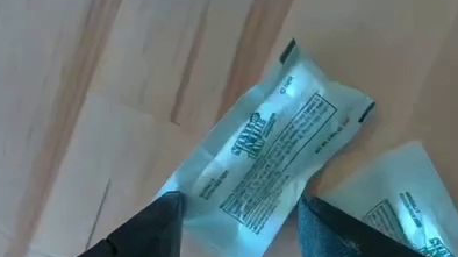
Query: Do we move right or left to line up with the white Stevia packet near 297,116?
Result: right
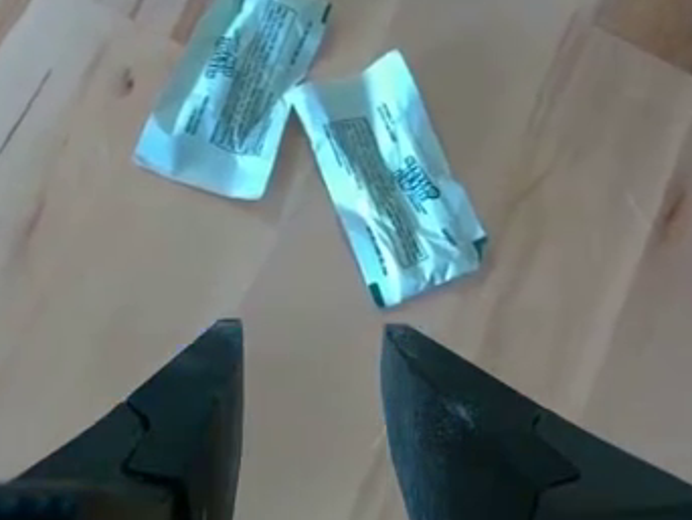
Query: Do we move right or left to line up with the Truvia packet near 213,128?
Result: left
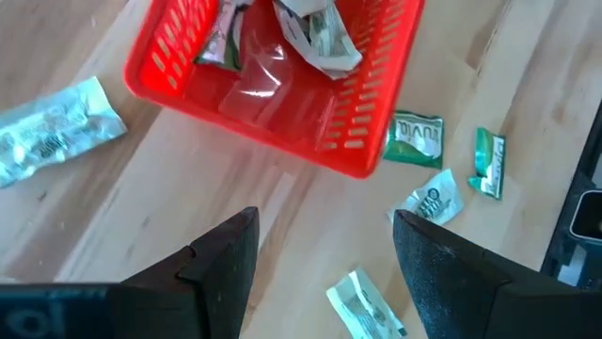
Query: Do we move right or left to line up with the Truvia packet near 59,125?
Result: left
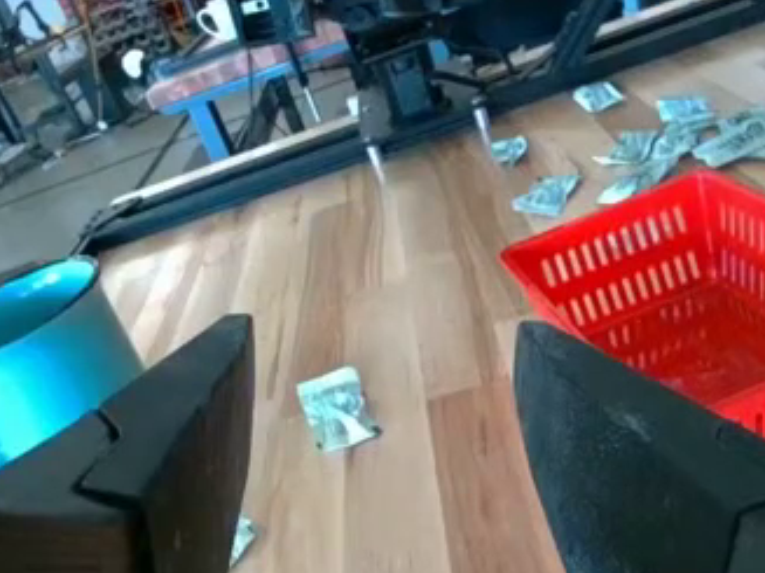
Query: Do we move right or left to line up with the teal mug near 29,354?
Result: left
